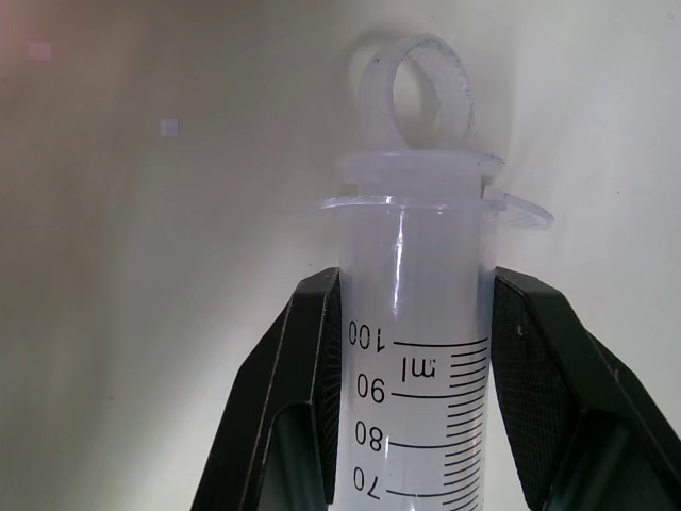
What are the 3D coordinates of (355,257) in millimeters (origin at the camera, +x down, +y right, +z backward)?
(0, 4, -85)

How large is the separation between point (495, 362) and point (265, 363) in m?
0.049

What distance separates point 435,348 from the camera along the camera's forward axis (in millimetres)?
82

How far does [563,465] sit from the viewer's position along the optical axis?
0.061m

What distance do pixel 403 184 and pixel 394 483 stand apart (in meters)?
0.061

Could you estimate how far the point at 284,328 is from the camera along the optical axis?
7.5 cm

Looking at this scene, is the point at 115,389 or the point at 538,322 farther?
the point at 115,389

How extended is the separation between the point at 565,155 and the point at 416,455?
0.088m

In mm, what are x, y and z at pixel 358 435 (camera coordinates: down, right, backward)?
(38, 5, -87)

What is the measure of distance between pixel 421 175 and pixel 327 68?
42 mm

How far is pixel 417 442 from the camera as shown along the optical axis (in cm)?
8.4

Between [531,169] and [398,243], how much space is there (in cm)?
5.5

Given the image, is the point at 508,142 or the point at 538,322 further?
the point at 508,142

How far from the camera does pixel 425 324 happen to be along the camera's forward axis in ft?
0.267

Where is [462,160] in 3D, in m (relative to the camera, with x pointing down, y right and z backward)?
(-0.019, 0.025, -0.081)

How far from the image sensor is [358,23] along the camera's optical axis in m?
0.102

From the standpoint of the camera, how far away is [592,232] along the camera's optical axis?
11.6 centimetres

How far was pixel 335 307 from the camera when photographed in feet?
0.285

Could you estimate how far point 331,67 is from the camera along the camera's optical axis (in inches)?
4.04

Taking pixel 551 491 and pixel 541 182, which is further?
pixel 541 182

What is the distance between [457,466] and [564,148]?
0.285ft
